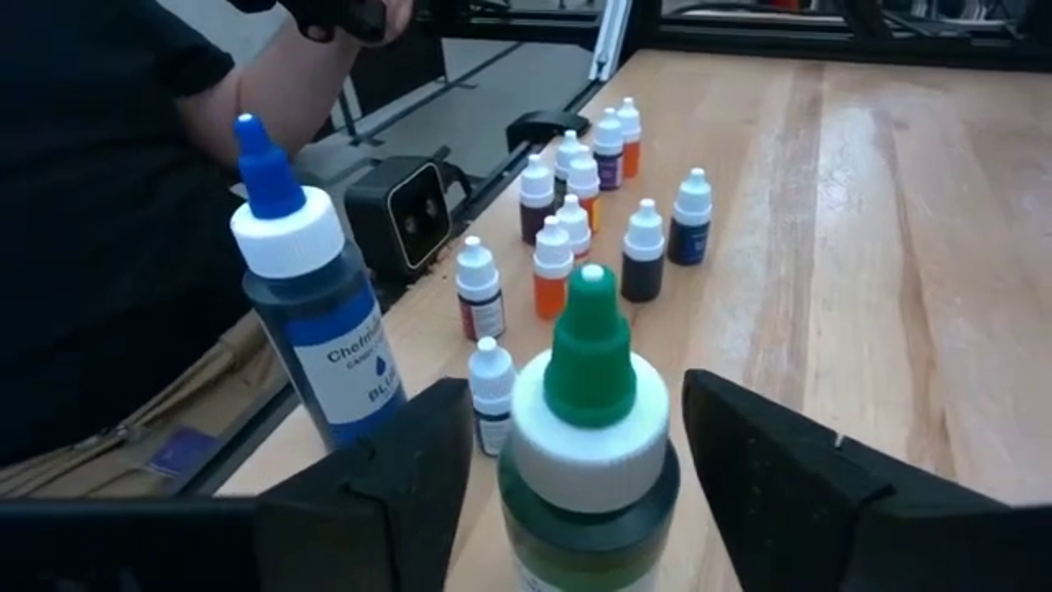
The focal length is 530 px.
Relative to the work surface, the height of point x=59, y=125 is 20mm.
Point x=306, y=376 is 47mm above the work surface.
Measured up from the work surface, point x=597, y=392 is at 102mm.
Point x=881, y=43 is 18mm above the work surface.
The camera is 165mm above the work surface.
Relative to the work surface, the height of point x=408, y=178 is 51mm.
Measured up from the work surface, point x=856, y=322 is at 0mm.
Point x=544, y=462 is 91mm above the work surface.
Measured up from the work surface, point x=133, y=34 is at 57mm.
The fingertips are 80mm off the work surface.
